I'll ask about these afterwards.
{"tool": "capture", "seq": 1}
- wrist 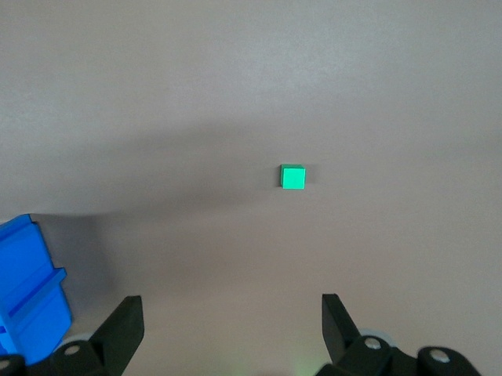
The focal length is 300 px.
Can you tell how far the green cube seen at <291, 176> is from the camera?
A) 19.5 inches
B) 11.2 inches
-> A
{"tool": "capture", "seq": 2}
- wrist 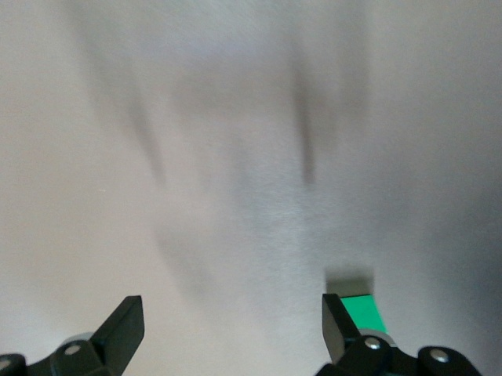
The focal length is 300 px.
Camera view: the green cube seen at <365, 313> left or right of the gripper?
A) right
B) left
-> A
